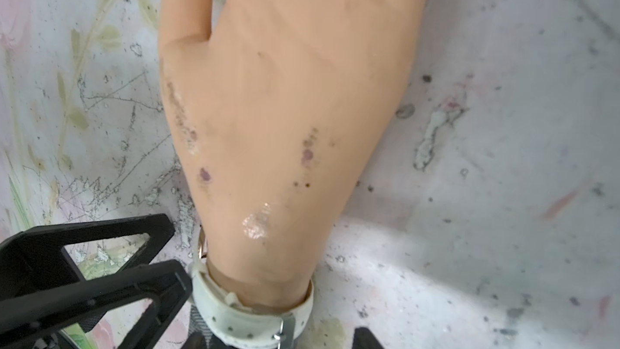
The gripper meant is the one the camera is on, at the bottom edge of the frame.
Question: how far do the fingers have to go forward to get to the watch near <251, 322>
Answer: That'd be 1.2 cm.

